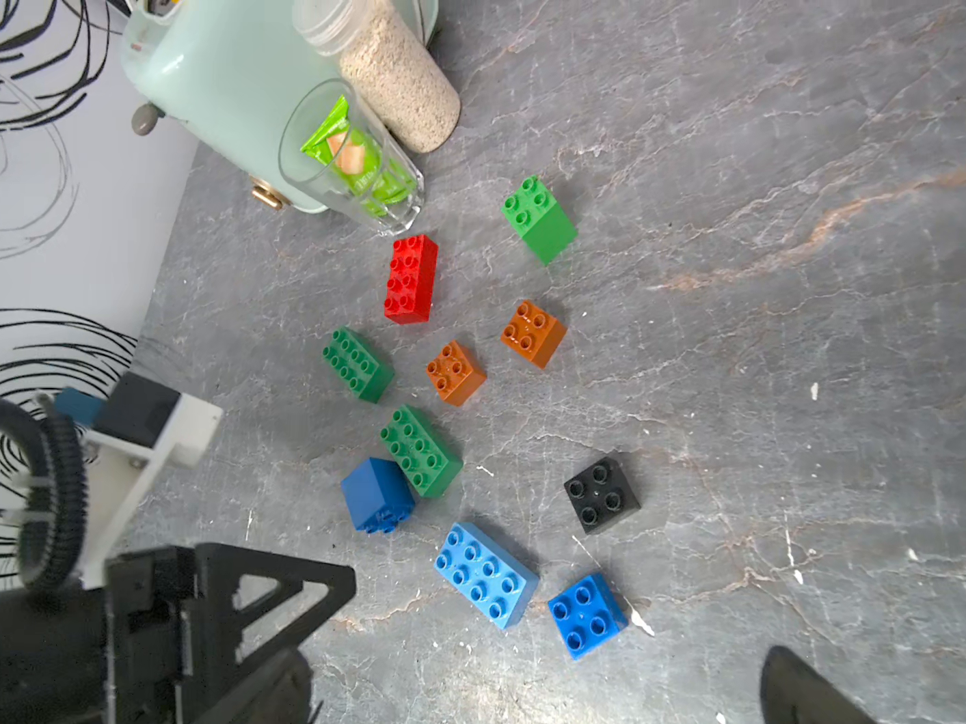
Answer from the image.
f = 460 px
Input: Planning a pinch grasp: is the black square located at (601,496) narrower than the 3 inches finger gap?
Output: yes
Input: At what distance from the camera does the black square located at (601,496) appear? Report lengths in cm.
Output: The camera is 26.4 centimeters from the black square located at (601,496).
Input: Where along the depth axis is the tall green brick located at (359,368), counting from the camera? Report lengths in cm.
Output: Its depth is about 37.0 centimeters.
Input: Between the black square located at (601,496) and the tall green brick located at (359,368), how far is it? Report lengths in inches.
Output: My estimate is 8.7 inches.
